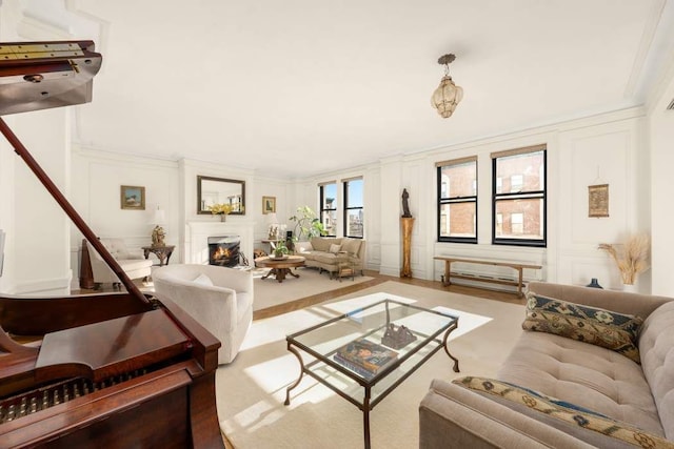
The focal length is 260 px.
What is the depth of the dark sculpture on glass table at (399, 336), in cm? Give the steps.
Edges: (380, 339), (417, 339)
Actual span ≈ 28.9 cm
Span in pixels = 417 − 380 = 37 px
Depth = focal length × actual span / span in pixels = 260 × 28.9 / 37 = 203.1 cm
